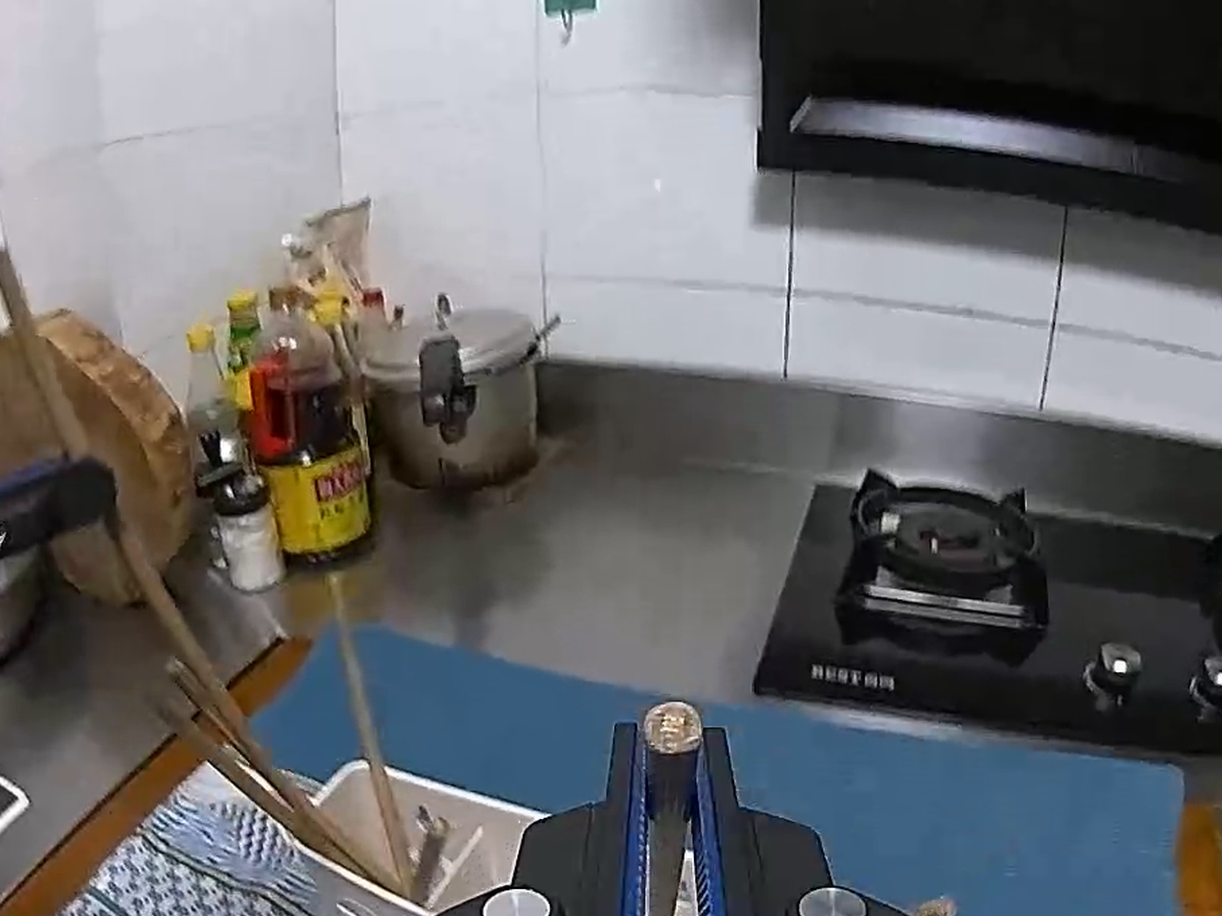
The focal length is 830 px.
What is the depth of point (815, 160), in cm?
84.3
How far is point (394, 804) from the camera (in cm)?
35.6
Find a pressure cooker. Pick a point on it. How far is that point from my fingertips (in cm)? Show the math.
Where the fingertips would meet: at (664, 771), depth ≈ 12.9 cm
Pressure cooker: at (454, 402), depth ≈ 82.5 cm
Ahead = object depth - fingertip depth = 82.5 - 12.9 = 69.6 cm
Right of the fingertips ≈ -20.8 cm
Down from the fingertips ≈ -18.1 cm
Distance = sqrt(ahead^2 + right^2 + down^2) = sqrt(69.6^2 + (-20.8)^2 + (-18.1)^2) = 74.9 cm
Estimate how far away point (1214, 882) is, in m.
0.434
